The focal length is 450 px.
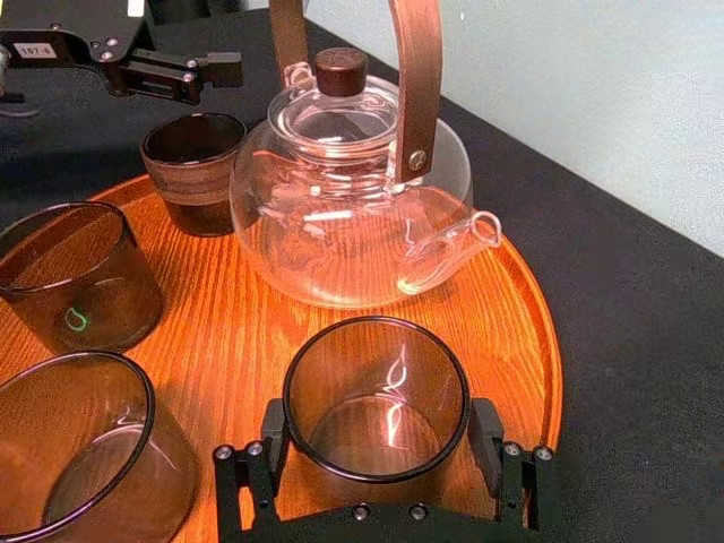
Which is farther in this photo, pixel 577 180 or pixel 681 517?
pixel 577 180

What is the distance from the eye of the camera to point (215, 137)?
12.63 inches

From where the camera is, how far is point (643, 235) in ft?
1.002

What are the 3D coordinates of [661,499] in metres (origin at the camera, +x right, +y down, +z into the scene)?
(0.126, 0.094, 0.187)

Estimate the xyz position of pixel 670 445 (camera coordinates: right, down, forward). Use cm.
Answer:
(14.1, 7.7, 20.3)

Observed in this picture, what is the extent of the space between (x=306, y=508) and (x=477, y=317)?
0.136m

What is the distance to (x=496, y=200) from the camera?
0.337m

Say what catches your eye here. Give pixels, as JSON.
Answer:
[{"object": "glass", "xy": [375, 397]}]

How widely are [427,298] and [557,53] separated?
8.98 inches

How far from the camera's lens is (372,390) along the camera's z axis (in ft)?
0.698

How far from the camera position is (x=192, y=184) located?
0.911 feet

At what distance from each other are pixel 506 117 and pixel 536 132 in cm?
3.8

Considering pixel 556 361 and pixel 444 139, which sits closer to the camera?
pixel 556 361

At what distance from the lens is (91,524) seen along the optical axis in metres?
0.136

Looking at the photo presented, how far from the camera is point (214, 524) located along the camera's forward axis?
183 mm

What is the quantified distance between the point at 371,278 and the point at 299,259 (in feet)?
0.130

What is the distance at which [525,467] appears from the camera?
5.87 inches

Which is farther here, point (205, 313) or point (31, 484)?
point (205, 313)
